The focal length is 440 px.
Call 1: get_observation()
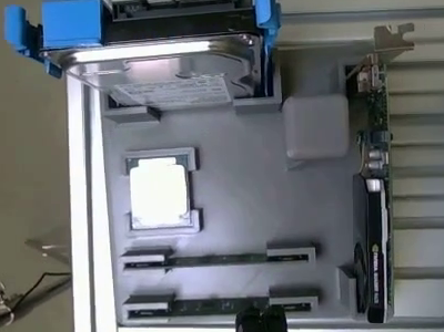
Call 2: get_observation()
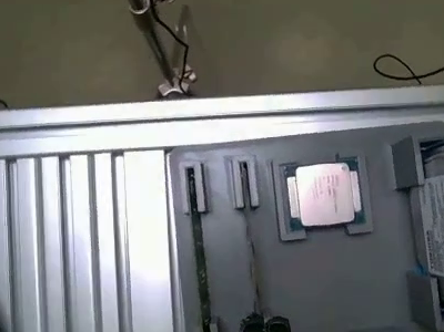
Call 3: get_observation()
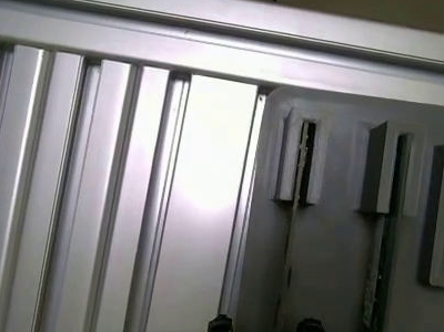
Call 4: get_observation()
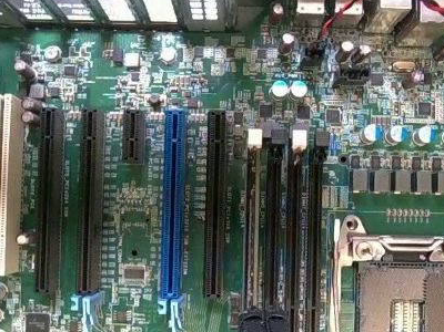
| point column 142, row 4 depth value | 203 mm |
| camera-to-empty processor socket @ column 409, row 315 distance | 206 mm |
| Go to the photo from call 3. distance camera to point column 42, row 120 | 195 mm |
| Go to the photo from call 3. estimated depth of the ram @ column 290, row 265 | 180 mm |
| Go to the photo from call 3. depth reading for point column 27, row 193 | 191 mm |
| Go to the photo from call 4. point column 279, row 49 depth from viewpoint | 222 mm |
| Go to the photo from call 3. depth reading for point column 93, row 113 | 195 mm |
